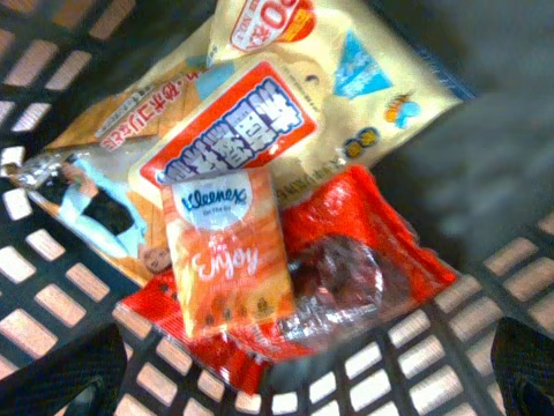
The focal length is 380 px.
Find the distance between the point at (38, 351) and the camera.
a) 19.2 cm
b) 36.3 cm
c) 68.4 cm
a)
Find the distance between the point at (188, 359) and the camera.
a) 15.1 cm
b) 67.5 cm
c) 41.0 cm
d) 24.9 cm
d)
Find the distance between the point at (354, 252) and the camera.
a) 10.0 cm
b) 64.9 cm
c) 18.7 cm
d) 34.8 cm
c)
